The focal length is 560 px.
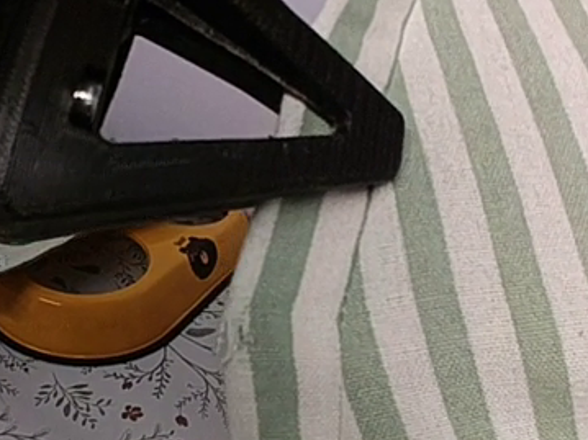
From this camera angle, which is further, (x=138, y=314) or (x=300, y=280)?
(x=138, y=314)

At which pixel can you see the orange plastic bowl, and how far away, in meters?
(117, 296), 0.458 meters

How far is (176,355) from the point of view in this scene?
1.557 feet

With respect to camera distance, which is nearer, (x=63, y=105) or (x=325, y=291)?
(x=63, y=105)

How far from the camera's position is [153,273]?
1.660 ft

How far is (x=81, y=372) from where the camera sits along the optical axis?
426 mm

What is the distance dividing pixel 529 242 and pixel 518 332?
0.057ft

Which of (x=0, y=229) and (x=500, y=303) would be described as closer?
(x=0, y=229)

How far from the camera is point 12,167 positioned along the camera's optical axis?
66mm

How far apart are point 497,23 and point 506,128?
29 mm

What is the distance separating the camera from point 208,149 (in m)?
0.088

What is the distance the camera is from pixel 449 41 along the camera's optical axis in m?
0.121

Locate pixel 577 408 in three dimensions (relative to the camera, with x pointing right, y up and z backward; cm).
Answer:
(5.3, -3.4, -9.1)

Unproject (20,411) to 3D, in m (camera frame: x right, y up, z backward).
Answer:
(-0.206, -0.144, -0.370)

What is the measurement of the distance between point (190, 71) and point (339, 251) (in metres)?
0.666

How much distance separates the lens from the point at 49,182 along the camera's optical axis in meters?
0.070

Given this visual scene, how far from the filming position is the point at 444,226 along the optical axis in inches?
4.21

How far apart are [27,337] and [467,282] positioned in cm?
43.1
